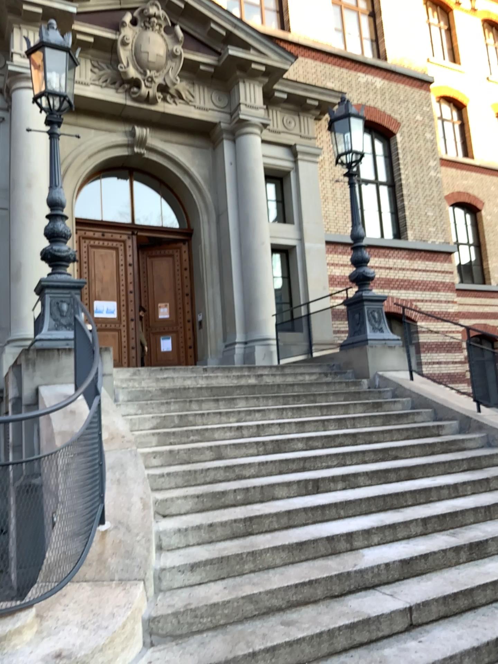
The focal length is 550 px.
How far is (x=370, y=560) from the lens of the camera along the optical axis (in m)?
3.54

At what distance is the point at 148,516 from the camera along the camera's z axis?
3488 millimetres

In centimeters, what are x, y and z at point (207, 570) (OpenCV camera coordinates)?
(-24, 148, 333)

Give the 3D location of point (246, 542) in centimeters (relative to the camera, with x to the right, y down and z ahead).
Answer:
(-1, 139, 353)

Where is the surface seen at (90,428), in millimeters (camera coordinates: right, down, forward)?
(-954, 627, 3357)

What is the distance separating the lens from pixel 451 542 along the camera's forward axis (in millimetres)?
3836

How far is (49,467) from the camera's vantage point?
273cm

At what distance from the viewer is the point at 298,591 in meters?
3.19

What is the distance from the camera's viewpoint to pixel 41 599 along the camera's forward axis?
2.75 meters

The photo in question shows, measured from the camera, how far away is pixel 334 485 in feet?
14.9

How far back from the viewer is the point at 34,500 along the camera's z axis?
2.67m

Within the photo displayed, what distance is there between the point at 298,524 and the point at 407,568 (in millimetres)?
779

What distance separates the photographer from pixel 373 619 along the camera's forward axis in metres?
3.06

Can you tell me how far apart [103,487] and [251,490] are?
3.85 ft
